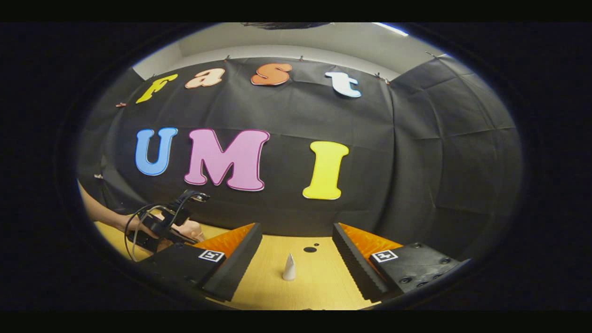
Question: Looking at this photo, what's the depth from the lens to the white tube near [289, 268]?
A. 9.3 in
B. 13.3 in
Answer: B

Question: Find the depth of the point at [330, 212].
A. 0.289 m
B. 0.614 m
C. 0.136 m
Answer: B

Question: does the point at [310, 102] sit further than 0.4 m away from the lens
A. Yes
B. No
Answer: A

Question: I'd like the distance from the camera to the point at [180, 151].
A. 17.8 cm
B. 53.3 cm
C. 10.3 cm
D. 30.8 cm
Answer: B

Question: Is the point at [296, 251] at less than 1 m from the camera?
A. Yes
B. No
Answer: A

